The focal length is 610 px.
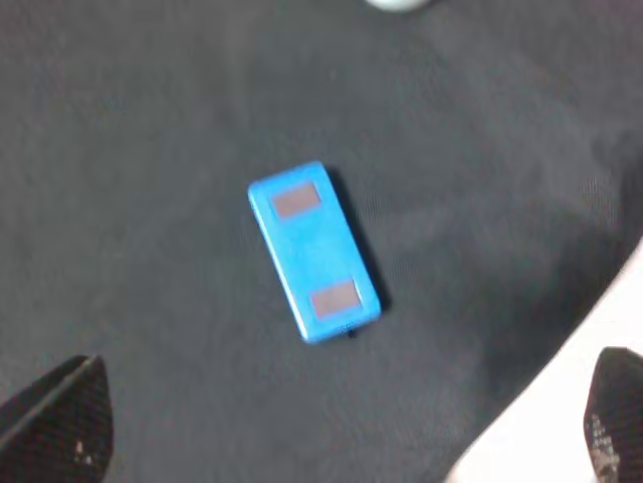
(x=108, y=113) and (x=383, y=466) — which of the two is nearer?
(x=383, y=466)

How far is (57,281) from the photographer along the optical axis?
410mm

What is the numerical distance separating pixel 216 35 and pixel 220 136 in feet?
0.241

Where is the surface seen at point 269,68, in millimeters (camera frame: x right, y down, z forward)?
(-36, -119, 431)

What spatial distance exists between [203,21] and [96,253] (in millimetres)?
178

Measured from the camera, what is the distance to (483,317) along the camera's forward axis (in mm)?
406

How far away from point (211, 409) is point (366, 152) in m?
0.199

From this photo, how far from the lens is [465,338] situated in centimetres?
40.5

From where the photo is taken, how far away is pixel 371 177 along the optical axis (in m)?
0.419

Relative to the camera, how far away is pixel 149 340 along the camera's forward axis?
40.4cm

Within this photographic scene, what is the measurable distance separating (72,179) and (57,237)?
0.041 metres

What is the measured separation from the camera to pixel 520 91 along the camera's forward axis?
427 millimetres

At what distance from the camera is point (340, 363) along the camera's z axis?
1.318 feet

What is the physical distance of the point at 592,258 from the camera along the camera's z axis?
412 millimetres

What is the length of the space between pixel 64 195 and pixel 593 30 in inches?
15.10

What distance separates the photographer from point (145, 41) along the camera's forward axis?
1.423 ft

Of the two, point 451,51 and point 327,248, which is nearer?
point 327,248

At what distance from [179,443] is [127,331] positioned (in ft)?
0.261

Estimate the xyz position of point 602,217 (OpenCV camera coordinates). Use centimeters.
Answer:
(18.9, -1.4, 41.5)

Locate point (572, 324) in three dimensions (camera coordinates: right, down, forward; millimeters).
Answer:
(165, 57, 406)
